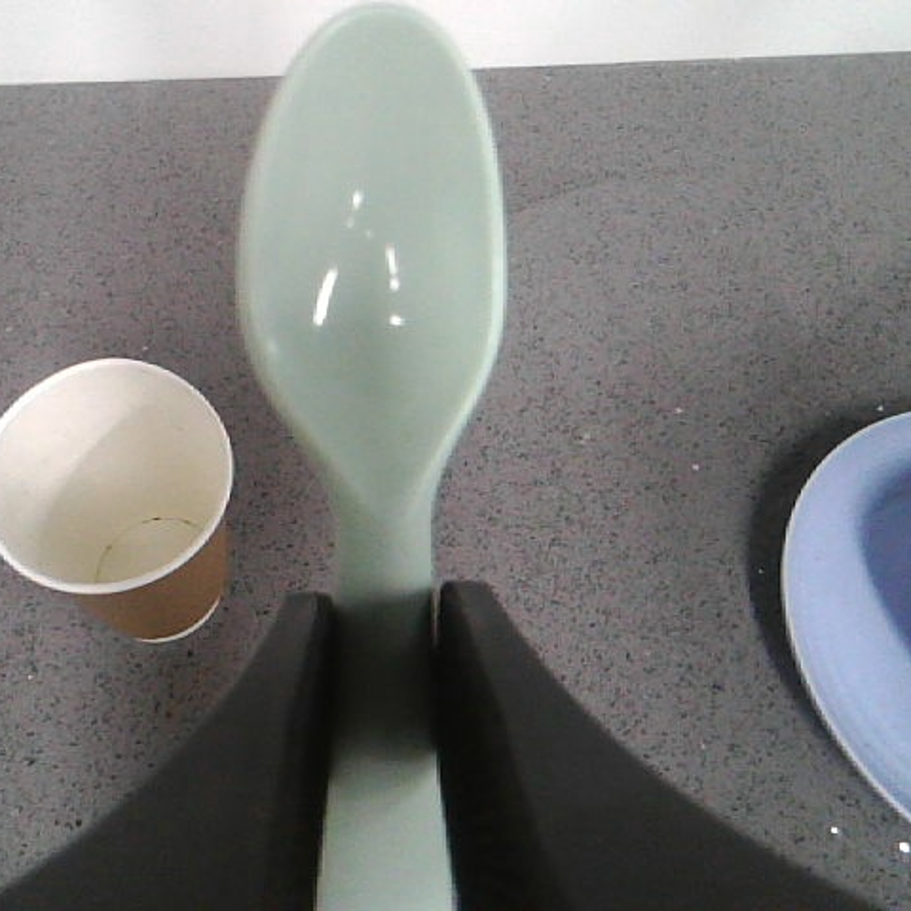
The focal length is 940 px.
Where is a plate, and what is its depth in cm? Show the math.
Position in the image: (870, 513)
Edges: (894, 416), (894, 805)
Apparent size = 805 − 416 = 389 px
True size ≈ 18.6 cm
Depth = focal length × true size / apparent size = 940 × 18.6 / 389 = 44.9 cm
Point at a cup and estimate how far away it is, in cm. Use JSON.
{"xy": [103, 475], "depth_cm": 40.3}
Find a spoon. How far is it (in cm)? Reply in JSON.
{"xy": [372, 236], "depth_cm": 12.3}
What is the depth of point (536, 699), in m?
0.088
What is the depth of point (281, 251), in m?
0.123
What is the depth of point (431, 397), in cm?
11.9
